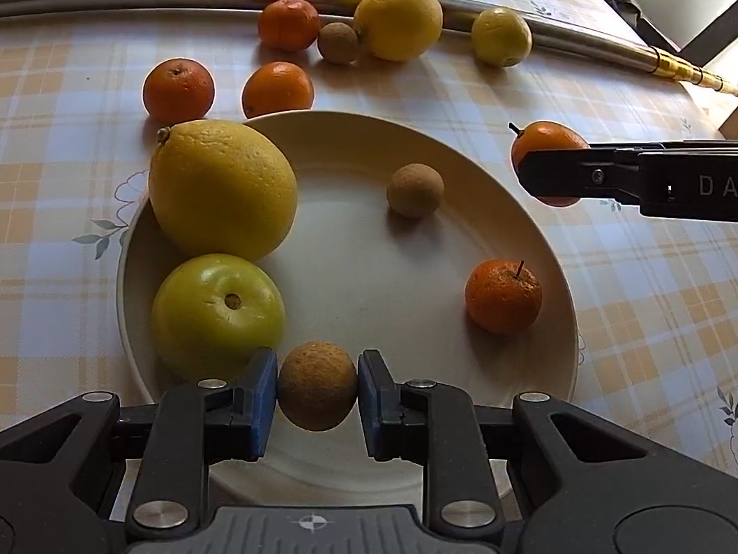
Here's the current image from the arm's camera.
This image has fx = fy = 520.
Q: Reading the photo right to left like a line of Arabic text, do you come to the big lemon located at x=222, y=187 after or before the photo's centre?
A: After
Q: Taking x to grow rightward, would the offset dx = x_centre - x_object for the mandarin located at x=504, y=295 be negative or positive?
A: Negative
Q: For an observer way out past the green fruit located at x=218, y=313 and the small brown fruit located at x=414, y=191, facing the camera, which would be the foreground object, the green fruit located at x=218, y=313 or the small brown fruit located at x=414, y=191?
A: The small brown fruit
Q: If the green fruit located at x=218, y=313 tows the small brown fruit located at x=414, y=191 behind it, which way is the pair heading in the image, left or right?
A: Left
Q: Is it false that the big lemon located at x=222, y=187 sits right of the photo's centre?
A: Yes
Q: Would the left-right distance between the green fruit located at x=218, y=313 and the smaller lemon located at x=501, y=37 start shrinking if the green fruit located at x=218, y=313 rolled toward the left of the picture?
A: No
